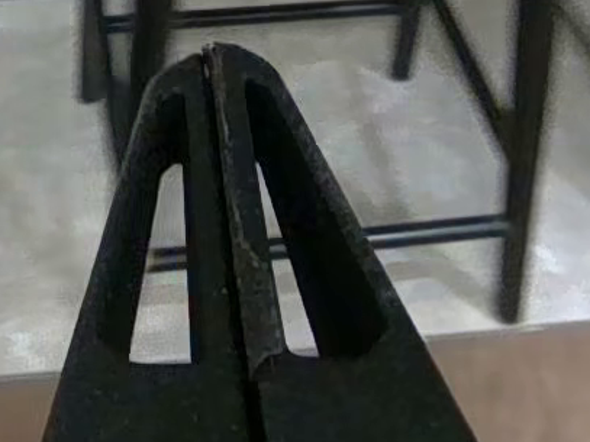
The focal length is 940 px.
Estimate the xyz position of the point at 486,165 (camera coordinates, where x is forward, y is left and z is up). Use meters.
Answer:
(1.140, -0.217, 0.068)

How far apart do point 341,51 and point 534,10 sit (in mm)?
541

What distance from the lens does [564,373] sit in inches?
38.16

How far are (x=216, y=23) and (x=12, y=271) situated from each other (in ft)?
1.220

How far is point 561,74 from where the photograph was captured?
125.2 centimetres

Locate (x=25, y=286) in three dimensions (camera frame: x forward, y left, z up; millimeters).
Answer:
(957, 283, -69)

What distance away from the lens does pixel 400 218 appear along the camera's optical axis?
107.5 cm

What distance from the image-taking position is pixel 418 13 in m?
1.127

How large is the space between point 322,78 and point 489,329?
39.5 cm

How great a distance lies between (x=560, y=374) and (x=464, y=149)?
300mm

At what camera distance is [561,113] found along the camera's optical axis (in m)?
1.203

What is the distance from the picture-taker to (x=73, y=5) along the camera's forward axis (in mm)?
1265

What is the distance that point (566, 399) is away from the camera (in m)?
0.951

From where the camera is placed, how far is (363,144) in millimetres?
1144

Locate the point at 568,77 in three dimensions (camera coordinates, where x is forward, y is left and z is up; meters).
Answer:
(1.247, -0.342, 0.186)

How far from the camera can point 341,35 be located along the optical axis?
1.273 metres
